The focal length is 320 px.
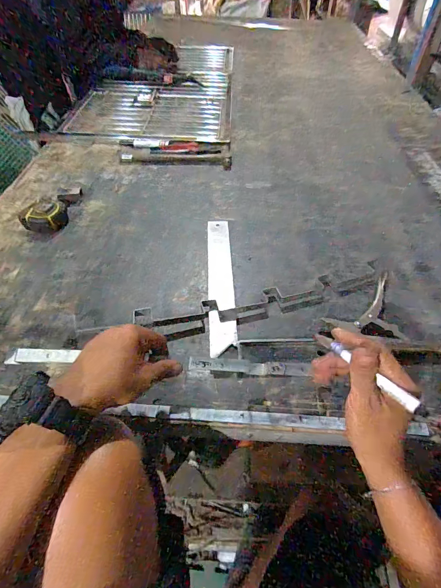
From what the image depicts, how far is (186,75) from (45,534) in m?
1.379

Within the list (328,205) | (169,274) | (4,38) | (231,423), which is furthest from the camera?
(4,38)

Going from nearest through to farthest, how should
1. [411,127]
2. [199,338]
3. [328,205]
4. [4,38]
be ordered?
[199,338] → [328,205] → [411,127] → [4,38]

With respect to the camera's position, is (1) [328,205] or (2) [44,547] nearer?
(2) [44,547]

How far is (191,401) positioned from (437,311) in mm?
441

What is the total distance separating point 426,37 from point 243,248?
1.190 metres

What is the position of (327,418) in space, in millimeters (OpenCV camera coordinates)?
(143, 165, 426)

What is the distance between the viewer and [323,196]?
2.467 ft

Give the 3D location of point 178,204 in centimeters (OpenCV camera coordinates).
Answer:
(-9.5, -20.4, 72.8)

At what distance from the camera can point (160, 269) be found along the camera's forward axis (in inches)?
23.20

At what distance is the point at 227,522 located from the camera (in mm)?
979

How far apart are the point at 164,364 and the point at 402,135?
1064 mm

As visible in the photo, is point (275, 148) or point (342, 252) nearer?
point (342, 252)

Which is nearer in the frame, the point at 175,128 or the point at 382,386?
the point at 382,386

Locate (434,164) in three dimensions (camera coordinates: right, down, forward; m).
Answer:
(0.571, -0.346, 0.853)

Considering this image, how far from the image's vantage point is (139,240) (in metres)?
0.642

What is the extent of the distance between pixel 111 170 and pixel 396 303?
0.715m

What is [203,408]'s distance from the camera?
433mm

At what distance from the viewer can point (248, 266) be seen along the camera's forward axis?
1.980ft

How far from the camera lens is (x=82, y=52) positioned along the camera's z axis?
116.6cm

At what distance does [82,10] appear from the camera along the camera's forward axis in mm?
1118

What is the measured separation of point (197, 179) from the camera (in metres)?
0.796

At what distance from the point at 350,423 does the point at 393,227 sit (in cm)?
50.6
